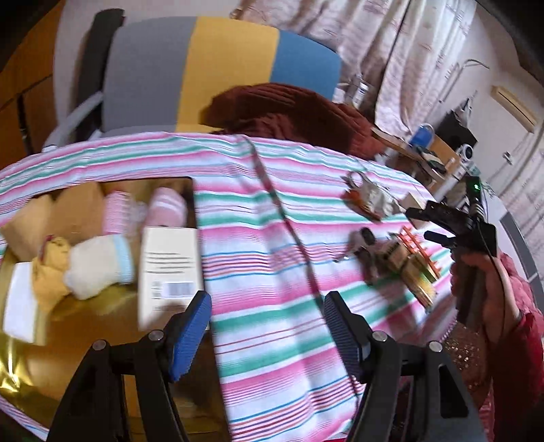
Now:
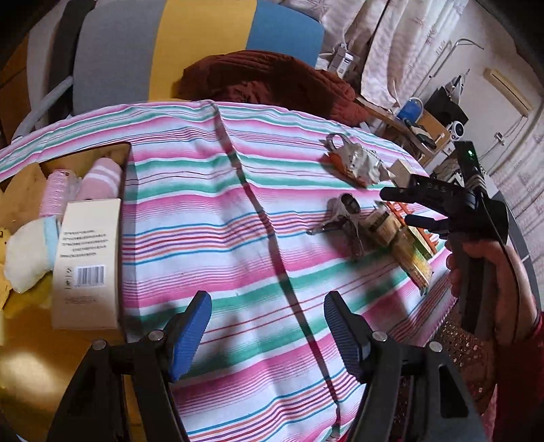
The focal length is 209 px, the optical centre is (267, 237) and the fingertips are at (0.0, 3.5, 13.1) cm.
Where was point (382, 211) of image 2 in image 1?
[394, 241]
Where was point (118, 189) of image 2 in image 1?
[186, 218]
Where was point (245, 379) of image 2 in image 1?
[287, 373]
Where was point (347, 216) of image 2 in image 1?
[365, 247]
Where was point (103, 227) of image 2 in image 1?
[185, 251]
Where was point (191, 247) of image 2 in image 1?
[246, 270]
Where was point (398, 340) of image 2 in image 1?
[400, 342]
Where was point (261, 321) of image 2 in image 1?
[300, 329]
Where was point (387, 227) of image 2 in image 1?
[398, 256]
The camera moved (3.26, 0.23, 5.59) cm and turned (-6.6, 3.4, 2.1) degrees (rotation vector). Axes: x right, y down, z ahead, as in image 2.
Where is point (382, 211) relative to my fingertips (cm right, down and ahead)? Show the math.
Same point in image 1: (394, 241)
Lens distortion: too large to triangulate
Depth by eye ≈ 30.3 cm
Right of the camera ≈ 18.9 cm
Down from the camera ≈ -4.3 cm
Offset = (right, down, depth) − fingertips = (18.9, -4.3, 30.3) − (0.0, 3.5, 13.1) = (18.9, -7.8, 17.2) cm
Is that point where the fingertips would close? no
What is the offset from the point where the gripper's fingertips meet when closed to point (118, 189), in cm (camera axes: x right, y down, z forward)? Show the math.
Same point in image 1: (186, 218)
Lens distortion: too large to triangulate
Depth by eye ≈ 14.1 cm
Right of the camera ≈ -12.6 cm
Down from the camera ≈ -4.0 cm
Offset = (right, down, depth) − fingertips = (-12.6, -4.0, 14.1) − (0.0, 3.5, 13.1) = (-12.6, -7.5, 1.0) cm
Is that point where the fingertips would close? no
